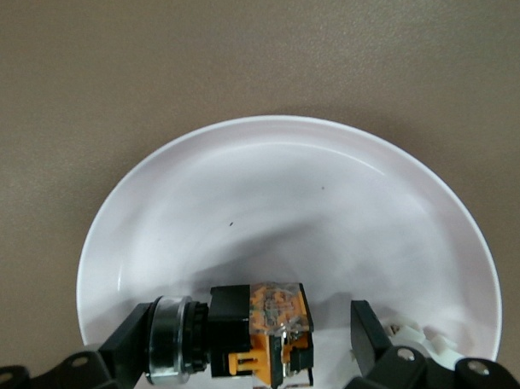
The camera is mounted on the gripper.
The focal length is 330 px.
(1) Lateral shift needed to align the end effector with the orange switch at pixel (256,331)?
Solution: 3 mm to the right.
